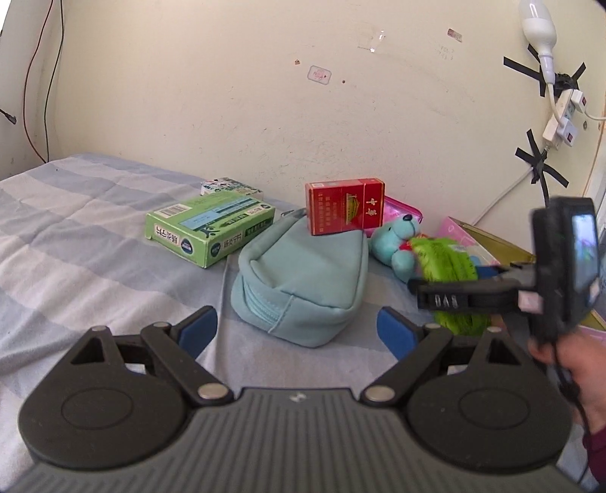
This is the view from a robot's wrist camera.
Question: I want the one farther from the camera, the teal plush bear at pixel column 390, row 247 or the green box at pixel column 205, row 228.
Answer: The teal plush bear.

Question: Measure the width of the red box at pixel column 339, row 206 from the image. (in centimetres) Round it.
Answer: About 6 centimetres.

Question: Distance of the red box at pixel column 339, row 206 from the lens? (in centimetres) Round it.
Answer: About 31 centimetres.

